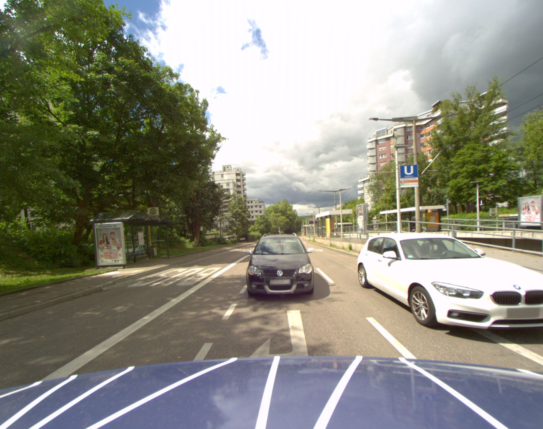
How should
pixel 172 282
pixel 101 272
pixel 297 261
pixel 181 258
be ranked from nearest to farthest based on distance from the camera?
pixel 297 261, pixel 172 282, pixel 101 272, pixel 181 258

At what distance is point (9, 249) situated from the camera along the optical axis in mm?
13099

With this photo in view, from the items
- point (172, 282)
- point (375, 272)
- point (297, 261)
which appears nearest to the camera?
point (375, 272)

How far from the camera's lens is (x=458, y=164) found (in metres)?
41.6

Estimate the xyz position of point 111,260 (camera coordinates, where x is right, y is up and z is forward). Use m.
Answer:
(-7.50, -2.19, 11.50)

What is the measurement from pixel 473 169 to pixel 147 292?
1886 inches

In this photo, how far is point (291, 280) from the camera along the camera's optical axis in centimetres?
525

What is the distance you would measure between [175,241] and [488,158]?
48884 millimetres

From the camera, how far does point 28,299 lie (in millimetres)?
6658

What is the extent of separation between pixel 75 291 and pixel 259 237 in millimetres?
59126

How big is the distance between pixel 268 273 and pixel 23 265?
1392 cm

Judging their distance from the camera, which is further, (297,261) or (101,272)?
(101,272)

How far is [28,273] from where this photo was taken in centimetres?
1166

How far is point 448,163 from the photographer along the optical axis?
4752 cm

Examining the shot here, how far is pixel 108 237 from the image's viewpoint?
1154cm

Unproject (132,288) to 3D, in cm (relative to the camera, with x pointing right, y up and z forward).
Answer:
(-465, -249, 806)

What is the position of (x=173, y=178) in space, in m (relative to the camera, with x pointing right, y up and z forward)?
(-6.58, 2.38, 16.88)

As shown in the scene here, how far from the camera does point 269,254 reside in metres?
7.26

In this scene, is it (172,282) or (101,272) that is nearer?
(172,282)

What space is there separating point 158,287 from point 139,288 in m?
0.60

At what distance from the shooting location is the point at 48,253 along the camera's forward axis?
43.2 ft

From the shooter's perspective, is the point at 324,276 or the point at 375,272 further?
the point at 324,276

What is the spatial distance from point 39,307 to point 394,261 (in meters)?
8.07
